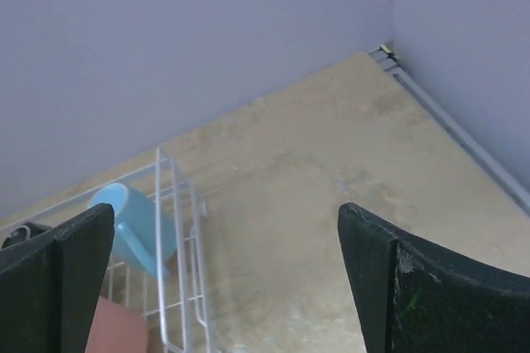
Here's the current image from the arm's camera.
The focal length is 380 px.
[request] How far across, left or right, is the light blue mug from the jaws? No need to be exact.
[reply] Left 4 inches.
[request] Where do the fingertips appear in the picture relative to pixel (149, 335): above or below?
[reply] Above.
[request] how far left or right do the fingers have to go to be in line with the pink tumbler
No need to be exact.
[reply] Left 4 inches.
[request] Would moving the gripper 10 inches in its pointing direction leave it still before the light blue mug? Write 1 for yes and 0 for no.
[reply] 0
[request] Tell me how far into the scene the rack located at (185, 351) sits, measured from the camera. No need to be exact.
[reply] 13 inches.
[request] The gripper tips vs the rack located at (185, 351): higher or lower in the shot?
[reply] Higher.
